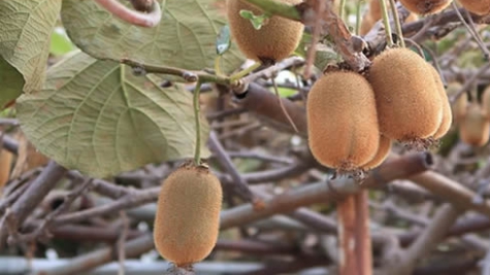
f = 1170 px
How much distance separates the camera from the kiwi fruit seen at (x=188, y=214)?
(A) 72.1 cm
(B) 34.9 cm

A

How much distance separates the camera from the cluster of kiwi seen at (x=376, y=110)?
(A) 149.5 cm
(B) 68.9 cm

B

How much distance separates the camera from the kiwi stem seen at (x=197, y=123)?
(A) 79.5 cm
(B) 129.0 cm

A

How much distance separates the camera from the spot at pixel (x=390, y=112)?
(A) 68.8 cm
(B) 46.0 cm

A

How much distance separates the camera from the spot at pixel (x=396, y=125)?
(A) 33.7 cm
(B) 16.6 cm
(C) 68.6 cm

C

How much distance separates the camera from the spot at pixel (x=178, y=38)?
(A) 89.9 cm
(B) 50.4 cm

A

